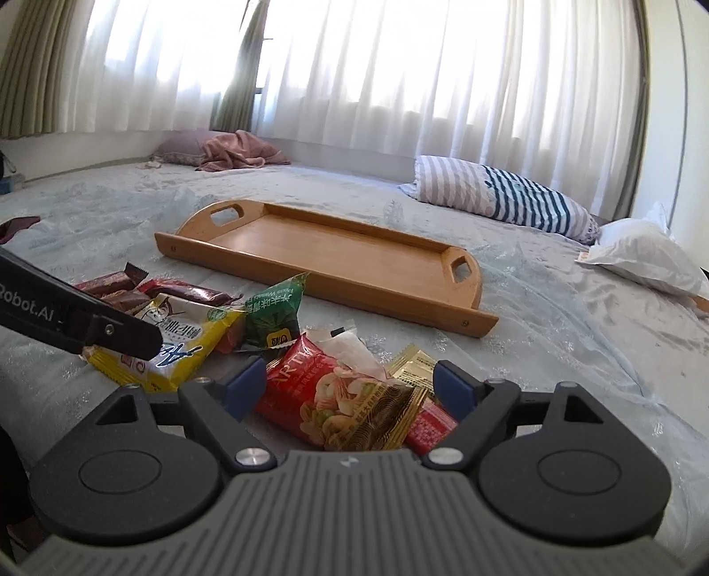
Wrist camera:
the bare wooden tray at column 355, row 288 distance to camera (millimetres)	305
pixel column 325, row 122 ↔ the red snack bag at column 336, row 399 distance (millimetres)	1814
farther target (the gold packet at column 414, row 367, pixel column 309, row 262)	pixel column 309, row 262
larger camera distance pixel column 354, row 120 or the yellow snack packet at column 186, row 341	pixel column 354, row 120
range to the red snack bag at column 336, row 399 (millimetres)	148
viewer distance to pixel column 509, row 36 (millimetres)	1277
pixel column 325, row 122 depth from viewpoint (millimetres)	1687
